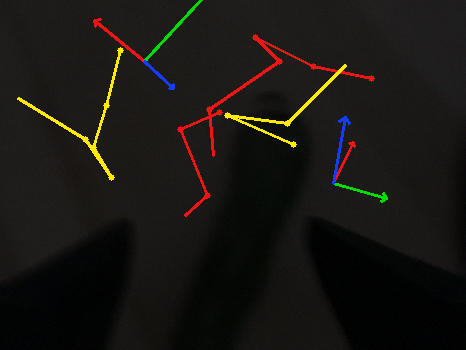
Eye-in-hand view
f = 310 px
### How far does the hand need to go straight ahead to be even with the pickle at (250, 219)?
I'd say 0.7 inches.

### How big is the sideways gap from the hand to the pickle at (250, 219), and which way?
0.6 inches right, more or less.

